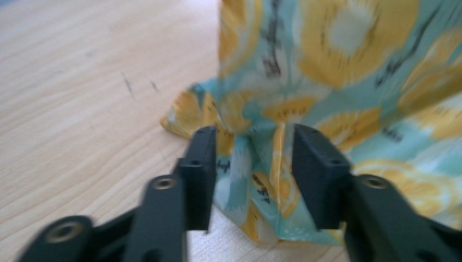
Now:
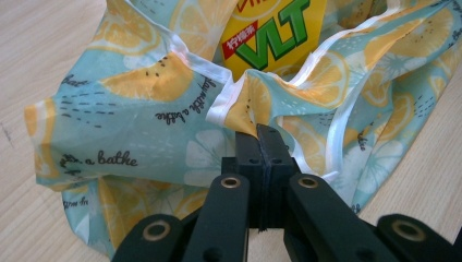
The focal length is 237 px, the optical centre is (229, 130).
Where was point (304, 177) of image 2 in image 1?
on the gripper
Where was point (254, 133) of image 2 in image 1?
moved
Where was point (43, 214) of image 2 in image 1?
[162, 171]
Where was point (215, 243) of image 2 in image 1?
on the gripper
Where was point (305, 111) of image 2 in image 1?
out of view
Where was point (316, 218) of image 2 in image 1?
on the gripper
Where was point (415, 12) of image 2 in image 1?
out of view
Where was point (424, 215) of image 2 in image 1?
out of view
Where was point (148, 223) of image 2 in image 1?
on the gripper
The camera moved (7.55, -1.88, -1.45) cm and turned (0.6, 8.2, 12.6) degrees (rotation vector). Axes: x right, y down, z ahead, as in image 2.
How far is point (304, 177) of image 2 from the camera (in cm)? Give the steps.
In image 1: it moves with the camera, so can't triangulate
Depth by eye ≈ 7.4 cm
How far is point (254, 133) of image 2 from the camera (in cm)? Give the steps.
In image 1: it moved, so can't triangulate
Depth by eye ≈ 9.8 cm
